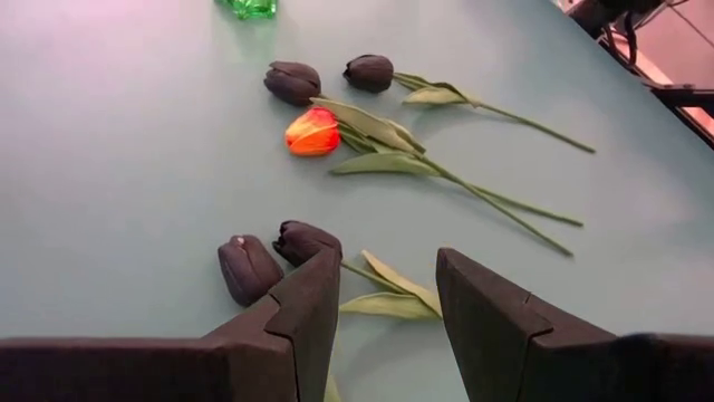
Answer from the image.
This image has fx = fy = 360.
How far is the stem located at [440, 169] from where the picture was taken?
roughly 33 centimetres

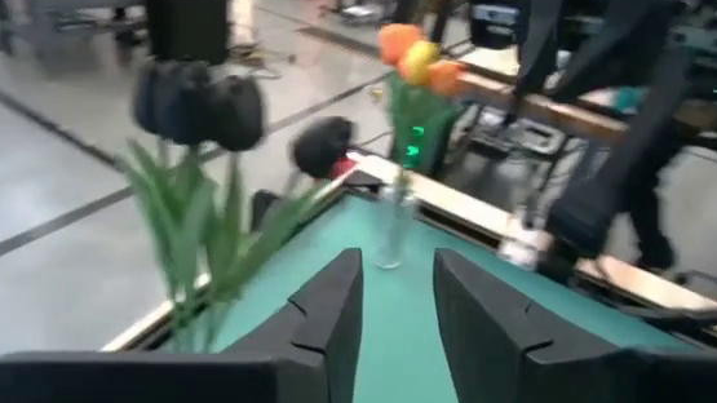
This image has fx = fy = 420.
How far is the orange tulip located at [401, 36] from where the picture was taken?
roughly 47 centimetres

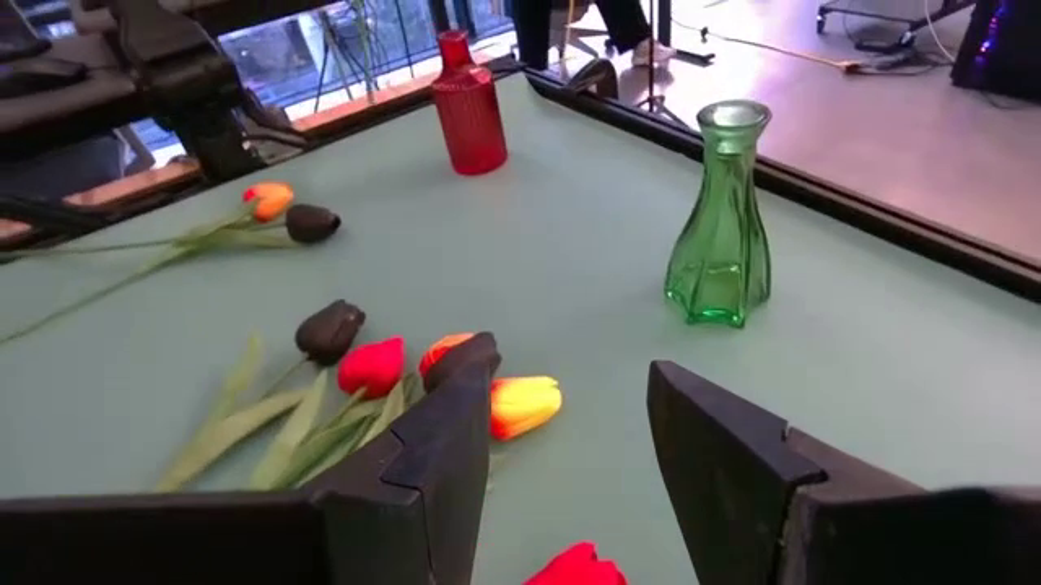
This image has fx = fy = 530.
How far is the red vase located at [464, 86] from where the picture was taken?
roughly 47 centimetres

